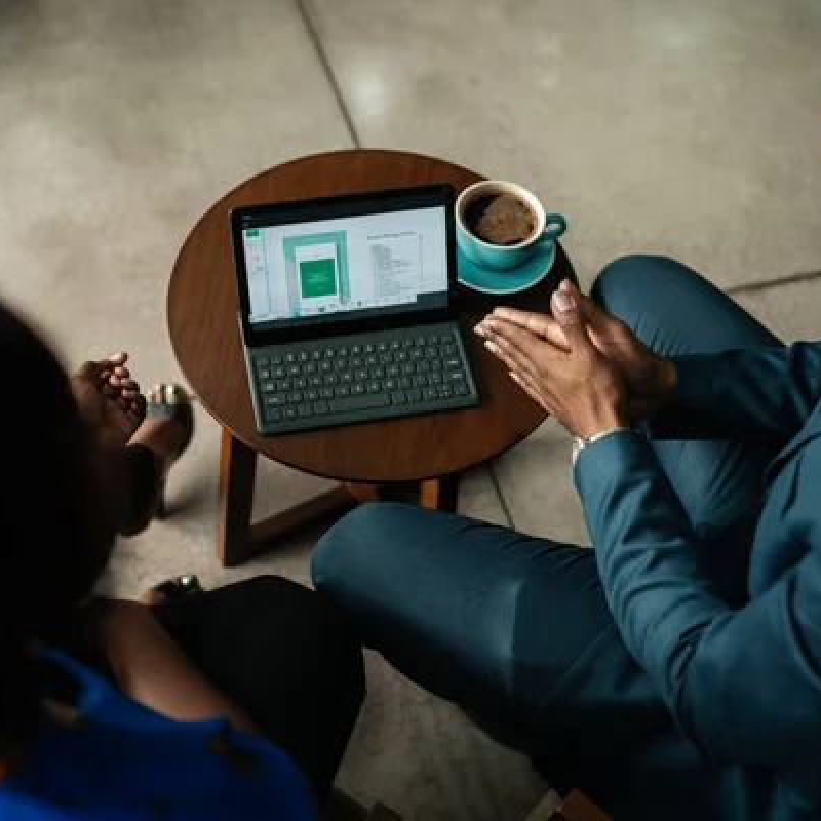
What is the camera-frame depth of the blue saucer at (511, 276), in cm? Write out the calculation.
Edge pixels: (456, 275), (554, 264)
Actual size across the line of sight ≈ 12.2 cm
Size in pixels = sqrt((554 - 456)^2 + (275 - 264)^2) = 99 px
Focal length ≈ 1070 px
Distance = focal length * actual size / size in pixels = 1070 * 12.2 / 99 = 131.9 cm
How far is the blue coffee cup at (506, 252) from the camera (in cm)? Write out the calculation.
Edge pixels: (455, 225), (566, 225)
Actual size across the line of sight ≈ 13.7 cm
Size in pixels = 566 - 455 = 111 px
Distance = focal length * actual size / size in pixels = 1070 * 13.7 / 111 = 132.1 cm
